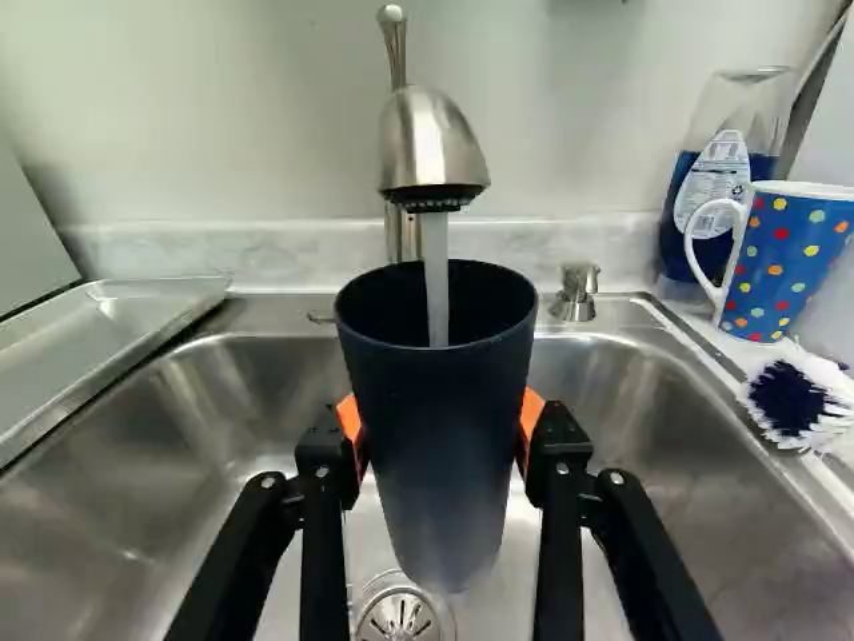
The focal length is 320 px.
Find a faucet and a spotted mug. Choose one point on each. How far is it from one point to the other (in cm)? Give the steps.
Faucet: at (574, 301), depth ≈ 36.6 cm
Spotted mug: at (793, 230), depth ≈ 26.7 cm
Difference in the image plane ≈ 16.1 cm
Depth difference = 36.6 - 26.7 = 9.9 cm
Distance = sqrt(difference in the image plane^2 + depth difference^2) = sqrt(16.1^2 + 9.9^2) = 18.9 cm
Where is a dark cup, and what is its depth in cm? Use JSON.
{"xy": [441, 407], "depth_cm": 9.3}
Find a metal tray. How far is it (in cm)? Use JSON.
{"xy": [140, 313], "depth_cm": 41.2}
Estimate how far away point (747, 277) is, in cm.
30.2
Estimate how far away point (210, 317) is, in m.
0.40
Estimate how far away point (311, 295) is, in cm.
44.7
